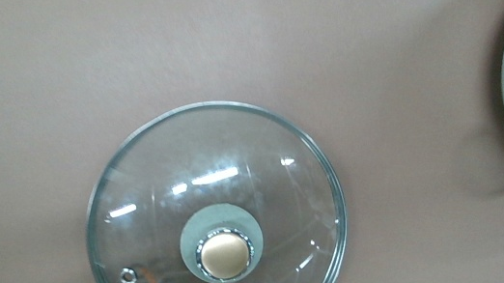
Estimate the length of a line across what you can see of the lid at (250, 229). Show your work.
Physical span ≈ 23.3 cm
Edge pixels: (88, 229), (345, 229)
Apparent span = 345 − 88 = 257 px
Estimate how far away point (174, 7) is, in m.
0.32
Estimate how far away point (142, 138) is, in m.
0.33
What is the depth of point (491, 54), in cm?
35.1
